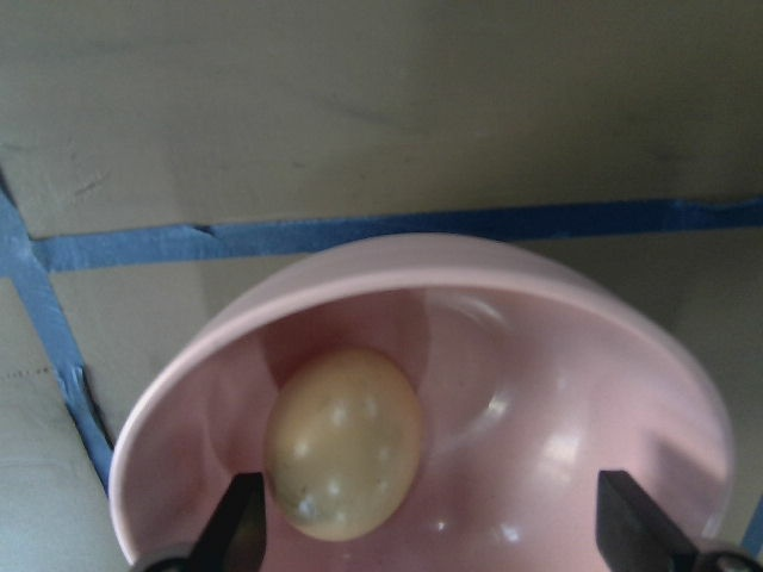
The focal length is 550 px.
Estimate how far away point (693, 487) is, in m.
0.127
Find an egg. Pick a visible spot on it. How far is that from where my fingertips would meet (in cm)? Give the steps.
Where the fingertips would meet: at (427, 485), depth ≈ 16.0 cm
Egg: at (346, 426), depth ≈ 13.9 cm
Forward = object depth − fingertip depth = 13.9 − 16.0 = -2.1 cm
Right of the fingertips ≈ -2.2 cm
Down from the fingertips ≈ -2.3 cm
Straight-line distance = √(forward² + right² + down²) = √((-2.1)² + (-2.2)² + (-2.3)²) = 3.8 cm
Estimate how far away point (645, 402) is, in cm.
12.9
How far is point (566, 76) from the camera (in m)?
0.128
